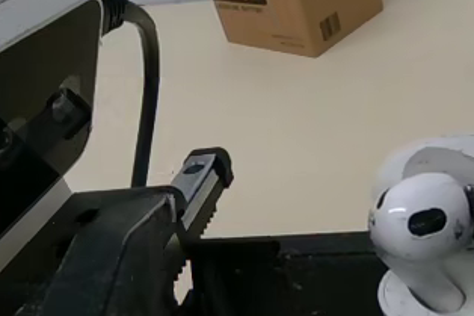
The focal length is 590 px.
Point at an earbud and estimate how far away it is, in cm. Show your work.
Position in the image: (418, 221)
Edge pixels: (420, 174), (420, 298)
Span in the image = 298 - 174 = 124 px
True span ≈ 2.1 cm
Depth = focal length · true span / span in the image = 590 · 2.1 / 124 = 10.0 cm
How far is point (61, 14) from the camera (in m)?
0.103
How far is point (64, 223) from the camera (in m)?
0.131
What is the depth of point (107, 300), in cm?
6.7
